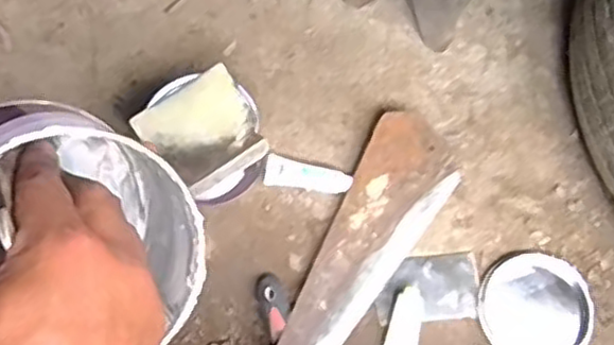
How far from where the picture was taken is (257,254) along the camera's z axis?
79.8 centimetres

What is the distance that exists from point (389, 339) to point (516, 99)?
0.336m

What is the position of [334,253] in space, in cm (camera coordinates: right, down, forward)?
(3.0, 8.8, 79.0)

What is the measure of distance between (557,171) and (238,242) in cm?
37.8

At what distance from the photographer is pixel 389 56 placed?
0.903 m

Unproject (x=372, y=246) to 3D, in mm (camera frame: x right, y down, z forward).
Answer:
(72, 81, 794)

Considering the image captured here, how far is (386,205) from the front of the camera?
0.805 m

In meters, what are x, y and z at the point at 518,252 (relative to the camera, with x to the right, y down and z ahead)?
(0.234, 0.088, 0.805)

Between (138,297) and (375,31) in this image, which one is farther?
(375,31)

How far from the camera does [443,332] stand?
769mm

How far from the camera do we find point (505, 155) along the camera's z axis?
0.853 m

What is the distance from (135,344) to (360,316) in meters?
0.530

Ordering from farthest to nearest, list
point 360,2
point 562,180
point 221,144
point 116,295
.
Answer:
point 360,2, point 562,180, point 221,144, point 116,295

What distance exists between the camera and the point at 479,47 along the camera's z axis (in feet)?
3.014

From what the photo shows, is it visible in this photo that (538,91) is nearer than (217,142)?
No

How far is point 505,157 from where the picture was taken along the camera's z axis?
853 millimetres

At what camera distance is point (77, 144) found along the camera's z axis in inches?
14.81

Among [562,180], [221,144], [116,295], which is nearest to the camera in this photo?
[116,295]

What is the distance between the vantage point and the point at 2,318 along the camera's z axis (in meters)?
0.244

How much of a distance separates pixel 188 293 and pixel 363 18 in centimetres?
64.6

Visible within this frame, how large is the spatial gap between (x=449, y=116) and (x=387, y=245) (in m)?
0.186

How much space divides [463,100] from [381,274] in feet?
0.807

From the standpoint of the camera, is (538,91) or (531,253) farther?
(538,91)
